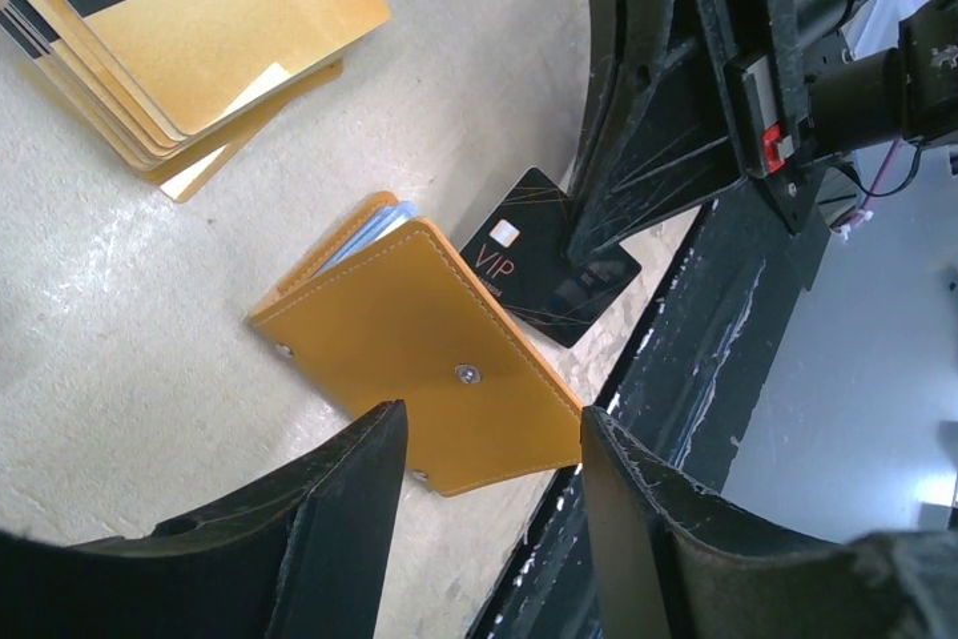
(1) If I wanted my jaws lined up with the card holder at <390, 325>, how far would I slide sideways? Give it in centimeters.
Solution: 3.3cm to the left
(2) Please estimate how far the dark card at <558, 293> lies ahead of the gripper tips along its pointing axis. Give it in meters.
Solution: 0.096m
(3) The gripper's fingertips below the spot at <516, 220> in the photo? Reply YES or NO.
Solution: YES
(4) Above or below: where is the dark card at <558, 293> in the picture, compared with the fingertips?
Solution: above
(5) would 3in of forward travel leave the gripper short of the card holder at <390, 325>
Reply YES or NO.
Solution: NO
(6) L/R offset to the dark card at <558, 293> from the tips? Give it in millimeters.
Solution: 24mm to the right
